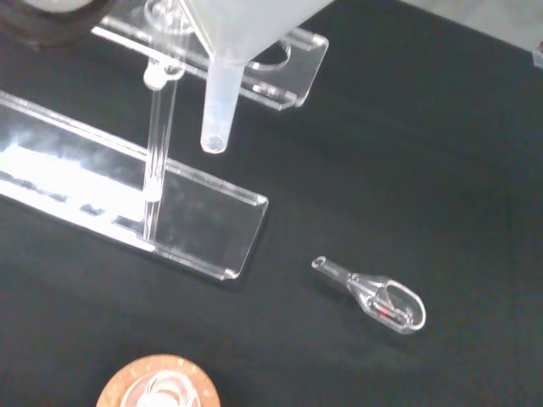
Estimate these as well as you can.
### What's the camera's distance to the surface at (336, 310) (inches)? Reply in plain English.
In camera coordinates, the surface at (336, 310) has a depth of 17.5 in.

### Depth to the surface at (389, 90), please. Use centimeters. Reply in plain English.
The surface at (389, 90) lies at roughly 68.0 cm from the camera.

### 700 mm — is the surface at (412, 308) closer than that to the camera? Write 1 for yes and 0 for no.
1

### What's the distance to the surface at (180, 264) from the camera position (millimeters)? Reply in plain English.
The distance from the camera to the surface at (180, 264) is 434 mm.

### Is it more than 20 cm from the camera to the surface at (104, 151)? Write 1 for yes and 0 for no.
1

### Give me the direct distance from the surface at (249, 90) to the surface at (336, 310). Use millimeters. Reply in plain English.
The surface at (249, 90) and the surface at (336, 310) sit about 220 mm from each other.

